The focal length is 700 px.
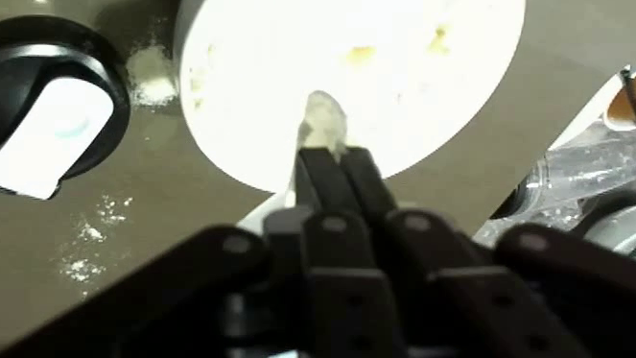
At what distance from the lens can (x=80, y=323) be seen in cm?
9.7

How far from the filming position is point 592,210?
888mm

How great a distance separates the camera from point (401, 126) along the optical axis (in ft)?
1.217

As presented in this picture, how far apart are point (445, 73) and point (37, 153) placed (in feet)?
0.663

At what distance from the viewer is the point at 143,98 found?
0.378m

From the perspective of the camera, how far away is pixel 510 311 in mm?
102

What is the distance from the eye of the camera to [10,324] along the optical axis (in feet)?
1.534

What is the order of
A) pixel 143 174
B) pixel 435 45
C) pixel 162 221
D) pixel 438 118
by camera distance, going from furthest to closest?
pixel 162 221 → pixel 143 174 → pixel 438 118 → pixel 435 45

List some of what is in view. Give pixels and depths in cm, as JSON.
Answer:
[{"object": "black lid", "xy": [35, 107], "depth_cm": 30.3}]

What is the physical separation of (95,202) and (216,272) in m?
0.329

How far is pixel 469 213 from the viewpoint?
0.554 metres

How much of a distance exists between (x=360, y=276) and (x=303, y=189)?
50 mm

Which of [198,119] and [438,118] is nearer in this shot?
[198,119]

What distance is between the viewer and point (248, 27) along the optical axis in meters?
0.304

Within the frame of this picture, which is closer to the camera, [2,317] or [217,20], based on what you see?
[217,20]

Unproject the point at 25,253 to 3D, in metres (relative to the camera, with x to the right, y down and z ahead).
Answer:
(-0.184, 0.048, 0.427)

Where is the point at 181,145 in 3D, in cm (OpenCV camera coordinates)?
(-8.1, -2.0, 41.0)

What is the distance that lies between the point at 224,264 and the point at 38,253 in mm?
357
